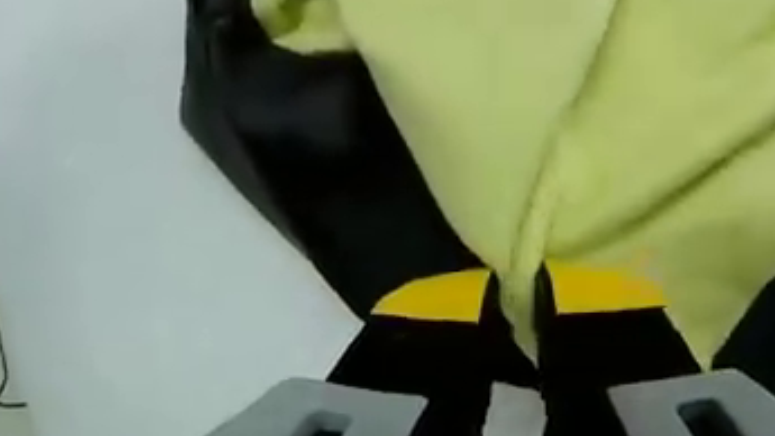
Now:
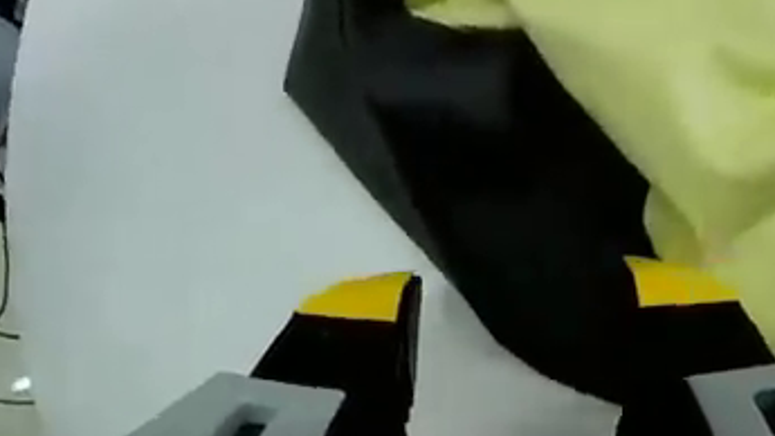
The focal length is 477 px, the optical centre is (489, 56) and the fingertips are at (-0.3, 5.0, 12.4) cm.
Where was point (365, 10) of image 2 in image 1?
[228, 49]
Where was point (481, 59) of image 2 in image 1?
[330, 83]
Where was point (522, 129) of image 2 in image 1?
[368, 149]
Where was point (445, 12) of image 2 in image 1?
[301, 38]
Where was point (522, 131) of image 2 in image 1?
[368, 151]
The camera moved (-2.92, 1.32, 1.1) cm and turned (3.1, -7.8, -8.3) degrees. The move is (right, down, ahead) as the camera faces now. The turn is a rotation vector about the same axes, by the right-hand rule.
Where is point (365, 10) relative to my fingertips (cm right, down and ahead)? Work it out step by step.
In image 1: (228, 49)
Lens distortion: too large to triangulate
Depth: about 16.7 cm
Right of the camera: about -4.5 cm
Down from the camera: about -1.7 cm
Offset = (right, down, depth) - fingertips = (-4.5, -1.7, 16.7) - (-0.3, 5.0, 12.4) = (-4.2, -6.7, 4.3) cm
Would the fingertips close on that exact spot? no
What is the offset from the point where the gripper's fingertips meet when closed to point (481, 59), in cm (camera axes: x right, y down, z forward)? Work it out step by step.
In image 1: (330, 83)
Lens distortion: small
Corrected for the turn = (330, 83) rotated by (-3.1, 7.8, 8.3) degrees = (395, 90)
Shift in x = 395 - 481 = -86 px
Pixels from centre = 395 - 489 = -94 px
Depth = (focal length * move right - pixels from centre * move ahead) / shift = (477 * (-2.92) - (-94) * 1.1) / (-86) = (-1392.84 - (-103.4)) / (-86) = -1289.44 / (-86) = 15.0 cm
Right of the camera = (x - centre x) * depth / focal length = (481 - 489) * 15.0 / 477 = -0.3 cm
Down from the camera = (y - centre y) * depth / focal length = (59 - 56) * 15.0 / 477 = 0.1 cm
Offset = (right, down, depth) - fingertips = (-0.3, 0.1, 15.0) - (-0.3, 5.0, 12.4) = (0.0, -4.9, 2.6) cm
Would the fingertips close on that exact spot? no
